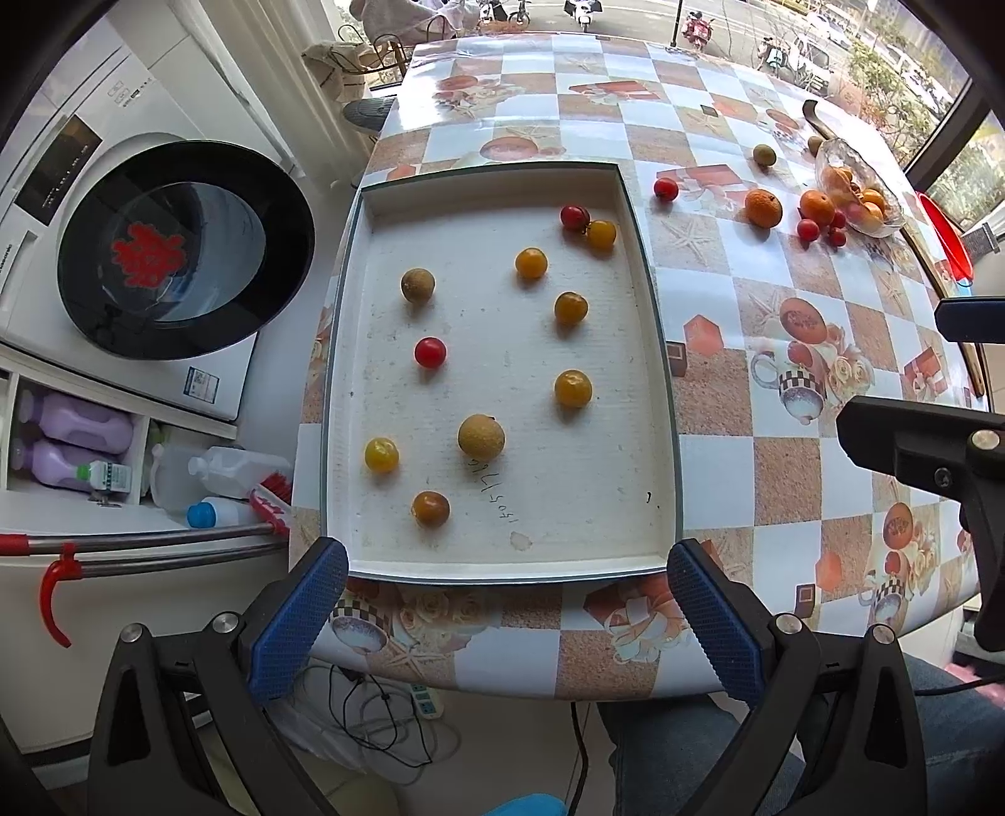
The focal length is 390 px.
Operator: Which half of the photo could you skip when looking for the part of the white tray @ (654, 351), right or left?
Robot: left
Operator: In the image, which direction should the red tomato @ (573, 216) be nudged to increase its distance from the brown longan @ (418, 284), left or right?
Robot: right
Operator: If a tool must reach the brown longan @ (418, 284) from the side facing the red tomato @ (573, 216), is that left or right, from the camera's view?
Robot: right
